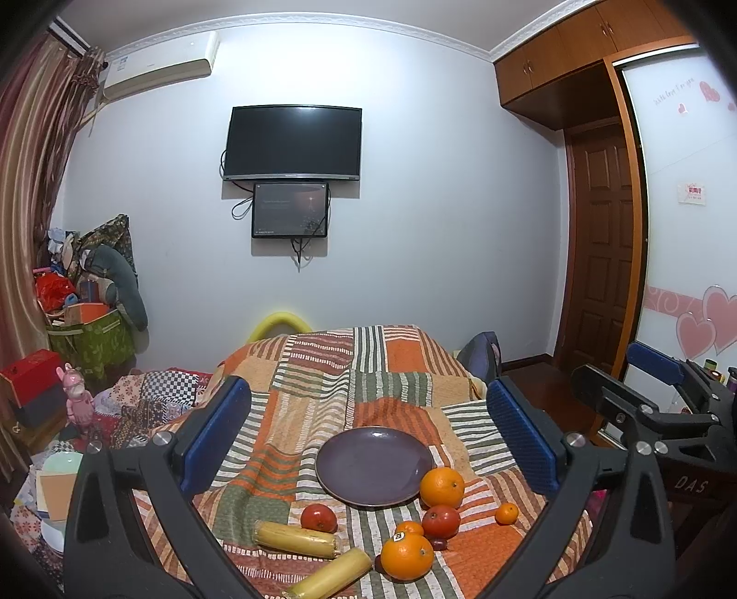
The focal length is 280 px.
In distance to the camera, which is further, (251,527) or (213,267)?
(213,267)

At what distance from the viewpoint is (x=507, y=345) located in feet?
6.43

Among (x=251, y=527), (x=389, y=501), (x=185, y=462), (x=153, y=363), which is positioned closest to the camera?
(x=185, y=462)

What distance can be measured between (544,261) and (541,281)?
0.532 feet

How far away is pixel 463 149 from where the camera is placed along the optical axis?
157.4cm

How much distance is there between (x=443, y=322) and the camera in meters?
1.76

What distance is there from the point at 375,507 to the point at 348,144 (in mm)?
1514

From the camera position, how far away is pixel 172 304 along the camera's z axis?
52.36 inches

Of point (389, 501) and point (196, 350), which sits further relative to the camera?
point (196, 350)

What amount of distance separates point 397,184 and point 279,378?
1.27 metres

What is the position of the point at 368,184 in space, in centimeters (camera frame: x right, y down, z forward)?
(-0.5, -62.4, 148.4)

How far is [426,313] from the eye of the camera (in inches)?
67.72

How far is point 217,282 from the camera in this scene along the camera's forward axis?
1384 millimetres

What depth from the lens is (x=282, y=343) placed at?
78.4cm

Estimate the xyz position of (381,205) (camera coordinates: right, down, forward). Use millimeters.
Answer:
(69, -510, 1525)

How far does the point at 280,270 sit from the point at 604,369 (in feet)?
7.50

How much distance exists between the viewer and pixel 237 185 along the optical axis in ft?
4.30
